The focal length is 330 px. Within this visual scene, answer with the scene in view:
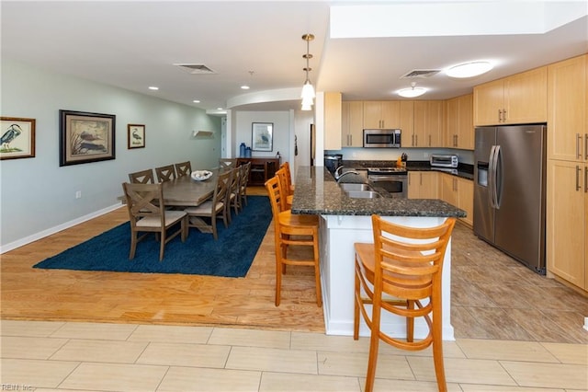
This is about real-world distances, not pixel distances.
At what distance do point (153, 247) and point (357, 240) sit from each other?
9.23ft

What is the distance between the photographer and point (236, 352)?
6.78 ft

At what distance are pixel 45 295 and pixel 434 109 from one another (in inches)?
236

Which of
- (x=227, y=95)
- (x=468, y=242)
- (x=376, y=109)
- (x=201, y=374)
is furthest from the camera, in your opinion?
(x=227, y=95)

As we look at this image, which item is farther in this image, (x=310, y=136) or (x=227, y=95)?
(x=310, y=136)

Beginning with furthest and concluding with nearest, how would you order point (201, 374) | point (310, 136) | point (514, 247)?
1. point (310, 136)
2. point (514, 247)
3. point (201, 374)

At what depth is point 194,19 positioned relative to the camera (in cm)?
265

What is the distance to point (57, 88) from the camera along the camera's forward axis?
4.73 meters

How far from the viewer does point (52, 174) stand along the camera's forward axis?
4.71 metres

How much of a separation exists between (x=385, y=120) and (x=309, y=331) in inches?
179

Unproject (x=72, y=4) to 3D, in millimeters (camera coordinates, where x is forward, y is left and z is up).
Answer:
(2426, 1619, 1398)

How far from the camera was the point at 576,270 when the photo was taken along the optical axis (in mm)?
2885

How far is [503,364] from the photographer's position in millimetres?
1940

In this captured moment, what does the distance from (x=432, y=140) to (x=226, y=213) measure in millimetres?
3814

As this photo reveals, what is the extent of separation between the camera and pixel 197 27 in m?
2.82

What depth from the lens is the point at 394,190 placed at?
5516 mm

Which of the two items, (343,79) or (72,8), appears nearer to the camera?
(72,8)

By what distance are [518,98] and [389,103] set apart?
248 centimetres

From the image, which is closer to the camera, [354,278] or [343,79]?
[354,278]

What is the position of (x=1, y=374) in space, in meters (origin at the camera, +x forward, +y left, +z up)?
(1.86, 1.64, -1.00)

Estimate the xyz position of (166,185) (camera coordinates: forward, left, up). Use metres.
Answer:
(4.67, 1.79, 0.15)

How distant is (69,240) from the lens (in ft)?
14.4

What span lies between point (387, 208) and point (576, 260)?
211cm
